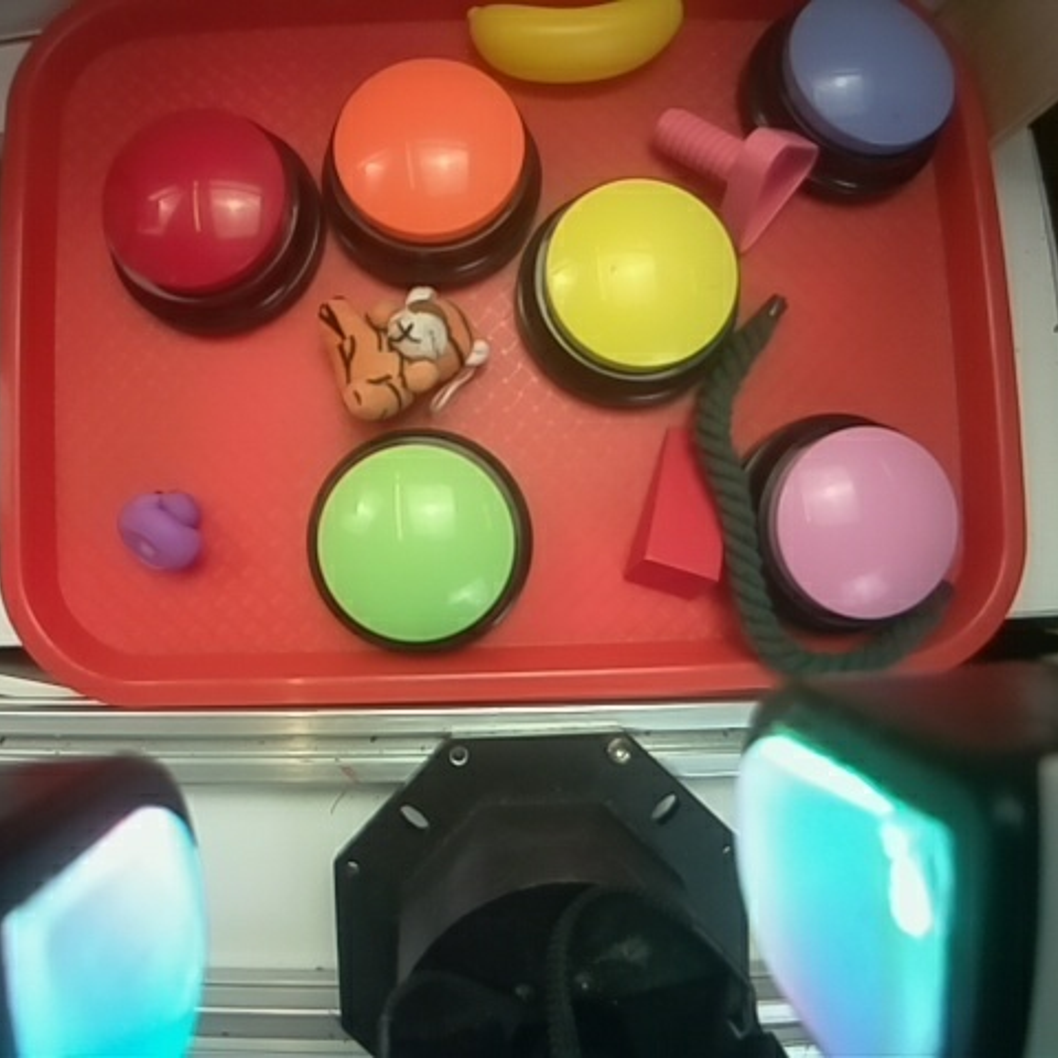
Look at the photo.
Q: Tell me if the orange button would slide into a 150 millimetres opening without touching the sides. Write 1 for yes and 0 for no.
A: 1
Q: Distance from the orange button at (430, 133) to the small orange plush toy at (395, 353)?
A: 80 millimetres
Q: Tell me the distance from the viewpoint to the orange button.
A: 257 millimetres
